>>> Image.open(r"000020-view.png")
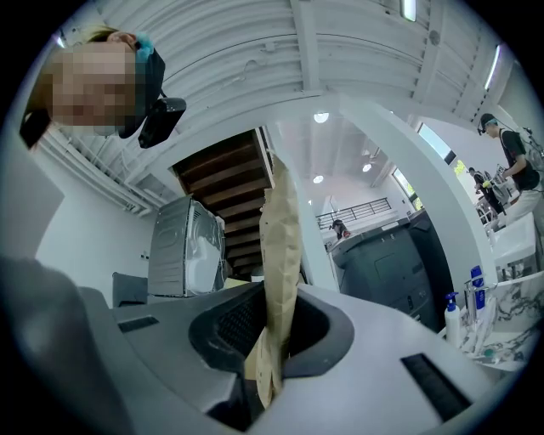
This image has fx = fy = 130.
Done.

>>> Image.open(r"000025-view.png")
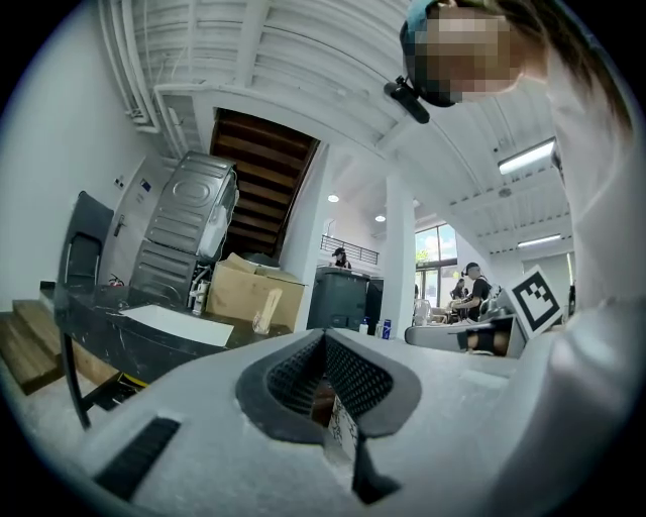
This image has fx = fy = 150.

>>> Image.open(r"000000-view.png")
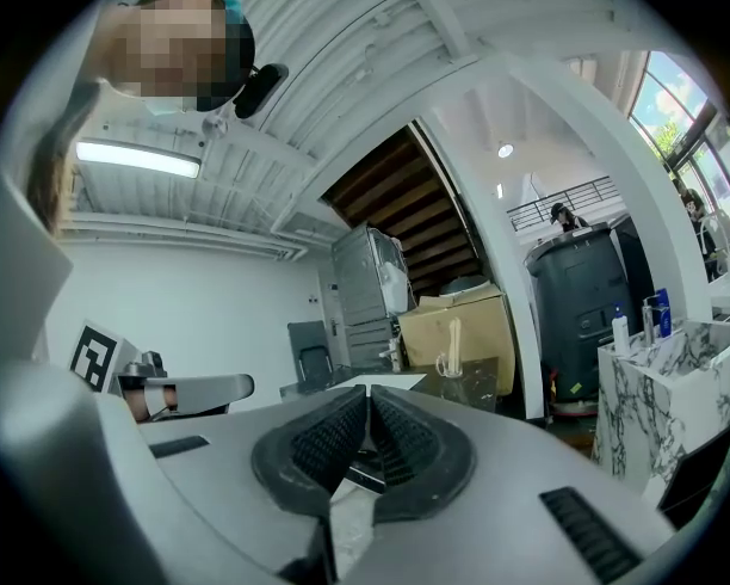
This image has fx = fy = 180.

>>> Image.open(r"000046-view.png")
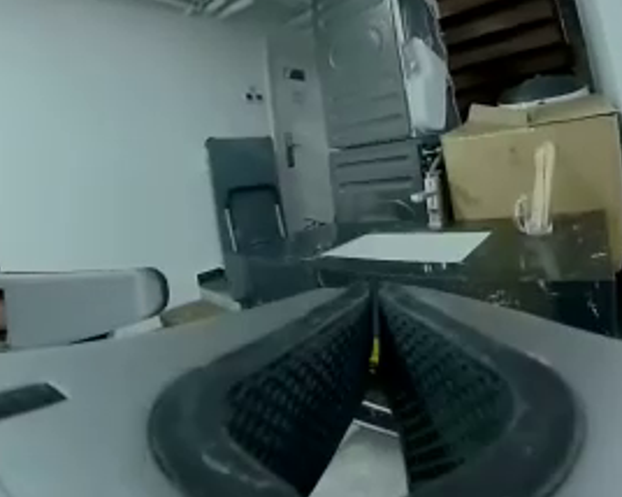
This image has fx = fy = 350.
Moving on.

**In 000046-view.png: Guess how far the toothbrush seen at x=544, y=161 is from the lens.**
about 0.70 metres

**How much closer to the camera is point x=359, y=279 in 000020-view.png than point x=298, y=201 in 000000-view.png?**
1.31 metres

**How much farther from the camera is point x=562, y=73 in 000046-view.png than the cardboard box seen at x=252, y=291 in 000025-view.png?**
1.29 metres

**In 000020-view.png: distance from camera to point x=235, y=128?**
about 1.20 metres

